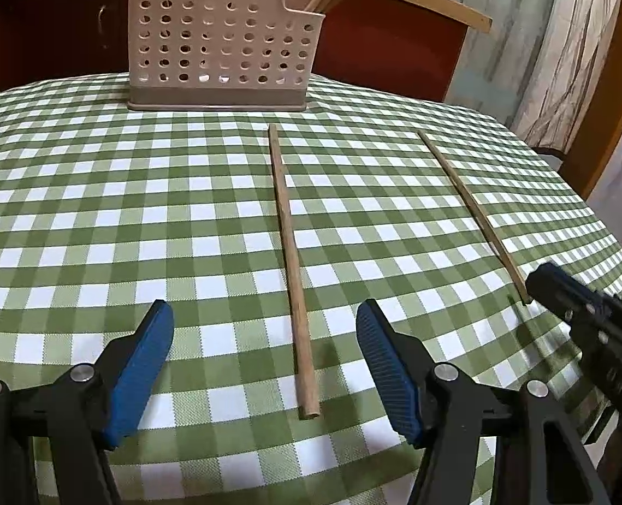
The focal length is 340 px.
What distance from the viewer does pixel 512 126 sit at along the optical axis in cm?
138.6

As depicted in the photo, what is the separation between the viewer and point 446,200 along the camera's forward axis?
0.871 ft

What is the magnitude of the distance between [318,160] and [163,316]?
0.620 ft

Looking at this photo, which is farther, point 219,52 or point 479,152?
point 479,152

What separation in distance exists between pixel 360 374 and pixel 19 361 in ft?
0.49

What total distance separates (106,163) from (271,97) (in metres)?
0.17

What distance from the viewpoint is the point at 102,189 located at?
0.18 metres

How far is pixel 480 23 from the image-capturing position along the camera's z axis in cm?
50.6

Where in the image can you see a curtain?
(539,5)

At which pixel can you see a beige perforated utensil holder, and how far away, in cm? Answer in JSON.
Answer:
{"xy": [220, 43], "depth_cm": 24.4}

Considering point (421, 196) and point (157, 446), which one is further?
point (421, 196)

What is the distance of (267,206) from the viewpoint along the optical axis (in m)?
0.21

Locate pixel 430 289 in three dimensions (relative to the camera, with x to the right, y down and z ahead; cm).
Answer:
(6.9, 2.2, 18.7)

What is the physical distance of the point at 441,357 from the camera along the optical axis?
0.515 feet

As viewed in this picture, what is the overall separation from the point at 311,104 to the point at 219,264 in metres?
0.25

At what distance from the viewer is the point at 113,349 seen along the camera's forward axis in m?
0.08

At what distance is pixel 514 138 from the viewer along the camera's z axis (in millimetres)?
477

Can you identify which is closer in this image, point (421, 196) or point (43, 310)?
point (43, 310)

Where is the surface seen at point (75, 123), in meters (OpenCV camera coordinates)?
(-0.209, -0.114, 0.231)
